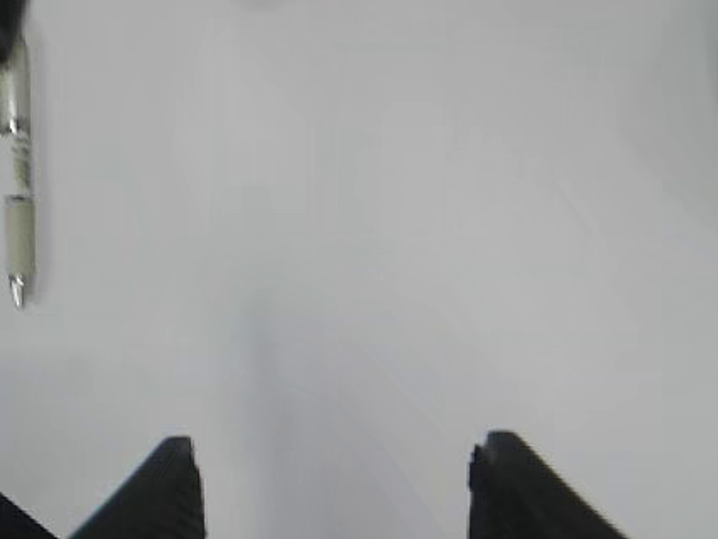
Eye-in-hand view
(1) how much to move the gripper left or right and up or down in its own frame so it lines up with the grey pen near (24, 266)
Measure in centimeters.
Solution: Left: 14.5 cm, then down: 8.6 cm.
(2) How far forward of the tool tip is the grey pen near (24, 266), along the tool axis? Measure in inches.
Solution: 10.9 in.
